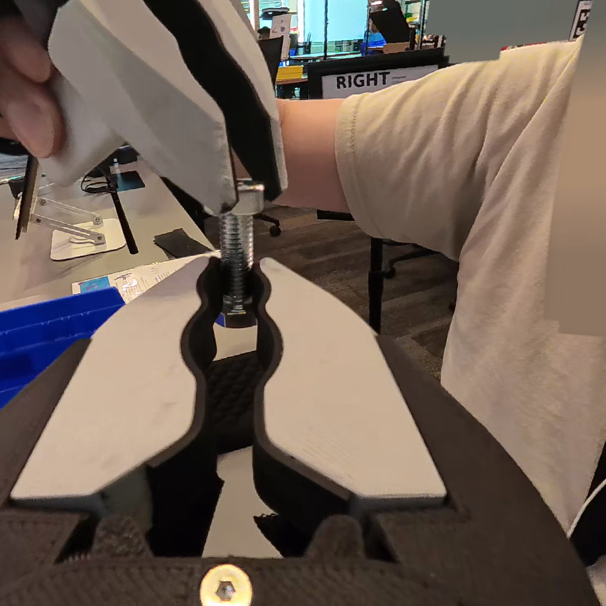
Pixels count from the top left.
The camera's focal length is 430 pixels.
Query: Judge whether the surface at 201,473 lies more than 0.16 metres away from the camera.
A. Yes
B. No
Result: B. No
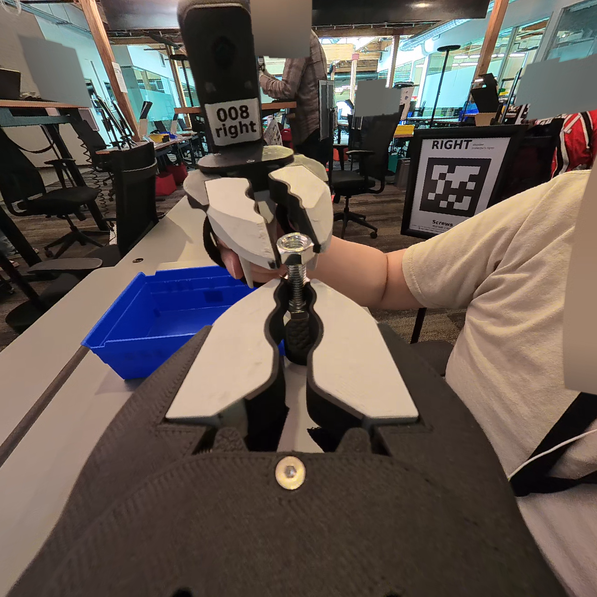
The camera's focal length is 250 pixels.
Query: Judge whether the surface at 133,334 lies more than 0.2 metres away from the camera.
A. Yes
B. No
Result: A. Yes
